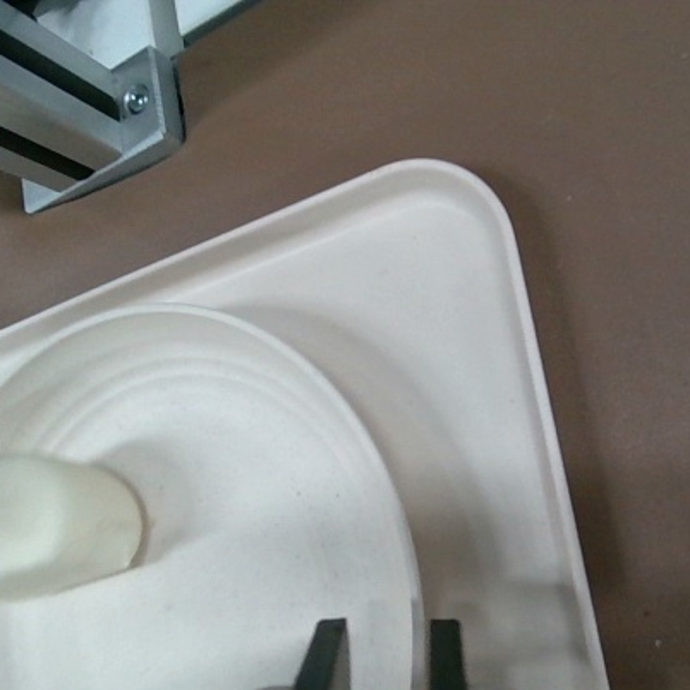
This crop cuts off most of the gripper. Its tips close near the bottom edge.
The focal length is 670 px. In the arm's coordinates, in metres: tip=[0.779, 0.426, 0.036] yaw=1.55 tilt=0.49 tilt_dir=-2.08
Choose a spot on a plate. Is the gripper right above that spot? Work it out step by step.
Plate: pixel (260, 479)
Spot straight below the gripper: (438, 630)
Gap right in the picture ≈ -0.055 m
Gap up in the picture ≈ 0.045 m
Picture right, in the arm's axes = (cos(yaw), sin(yaw)) = (cos(1.55), sin(1.55)) = (0.021, 1.000)
Picture up, in the arm's axes = (-sin(yaw), cos(yaw)) = (-1.000, 0.021)
Move = gap right * picture right + gap up * picture up = -0.055 * (0.021, 1.000) + 0.045 * (-1.000, 0.021) = (-0.046, -0.054) m
Target = tip + move = (0.779, 0.426) + (-0.046, -0.054) = (0.733, 0.372) m
Length of the move = sqrt((-0.046)^2 + (-0.054)^2) = 0.071 m
Lined up (within 0.02 m)? 0.071 >= 0.02, so no
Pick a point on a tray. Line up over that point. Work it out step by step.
Tray: pixel (385, 275)
Spot straight below the gripper: (438, 630)
Gap right in the picture ≈ -0.014 m
Gap up in the picture ≈ 0.108 m
Picture right, in the arm's axes = (cos(yaw), sin(yaw)) = (cos(1.55), sin(1.55)) = (0.021, 1.000)
Picture up, in the arm's axes = (-sin(yaw), cos(yaw)) = (-1.000, 0.021)
Move = gap right * picture right + gap up * picture up = -0.014 * (0.021, 1.000) + 0.108 * (-1.000, 0.021) = (-0.108, -0.012) m
Target = tip + move = (0.779, 0.426) + (-0.108, -0.012) = (0.671, 0.414) m
Length of the move = sqrt((-0.108)^2 + (-0.012)^2) = 0.109 m
Lined up already (within 0.02 m)? 0.109 >= 0.02, so no
